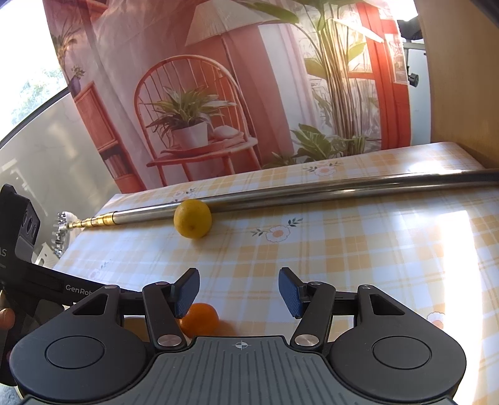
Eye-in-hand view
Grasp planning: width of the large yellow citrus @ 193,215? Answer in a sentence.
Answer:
It's about 2.1 in across.
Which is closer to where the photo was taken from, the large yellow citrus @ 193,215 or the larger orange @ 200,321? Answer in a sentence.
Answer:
That would be the larger orange.
